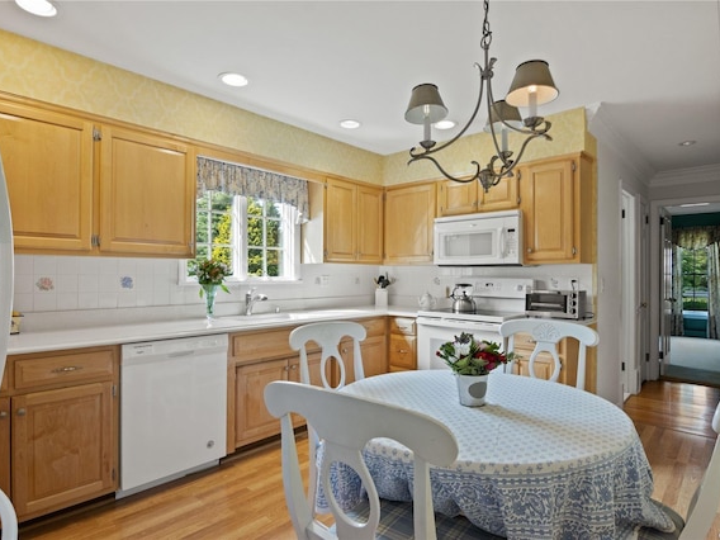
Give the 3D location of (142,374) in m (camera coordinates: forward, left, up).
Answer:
(2.38, 1.19, -0.57)

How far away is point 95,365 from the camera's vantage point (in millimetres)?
2228

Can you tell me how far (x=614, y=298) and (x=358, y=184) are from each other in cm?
253

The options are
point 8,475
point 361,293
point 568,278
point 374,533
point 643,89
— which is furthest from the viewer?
point 361,293

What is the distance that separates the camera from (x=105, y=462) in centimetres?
227

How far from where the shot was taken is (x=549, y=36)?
2255mm

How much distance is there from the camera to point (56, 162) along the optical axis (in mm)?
2342

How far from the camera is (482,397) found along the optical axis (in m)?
1.65

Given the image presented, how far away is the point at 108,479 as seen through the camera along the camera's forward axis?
2281 mm

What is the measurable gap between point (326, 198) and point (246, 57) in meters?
1.61

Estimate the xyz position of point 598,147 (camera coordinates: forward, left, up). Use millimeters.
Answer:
(3508, -1918, 982)

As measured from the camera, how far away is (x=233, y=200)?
3.57m

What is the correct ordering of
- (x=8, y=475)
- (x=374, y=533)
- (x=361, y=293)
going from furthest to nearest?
(x=361, y=293)
(x=8, y=475)
(x=374, y=533)

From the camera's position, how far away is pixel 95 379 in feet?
7.31

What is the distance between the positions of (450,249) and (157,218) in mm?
2392

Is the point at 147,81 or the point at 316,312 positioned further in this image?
the point at 316,312

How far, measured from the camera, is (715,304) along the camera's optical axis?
8.12 meters

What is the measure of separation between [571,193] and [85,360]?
10.9 ft

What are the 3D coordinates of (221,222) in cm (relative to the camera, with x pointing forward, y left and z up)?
(349, 111, 38)

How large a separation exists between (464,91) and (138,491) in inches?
124

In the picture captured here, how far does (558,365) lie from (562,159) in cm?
175

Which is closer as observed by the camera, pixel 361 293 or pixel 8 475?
pixel 8 475

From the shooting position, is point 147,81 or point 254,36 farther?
point 147,81
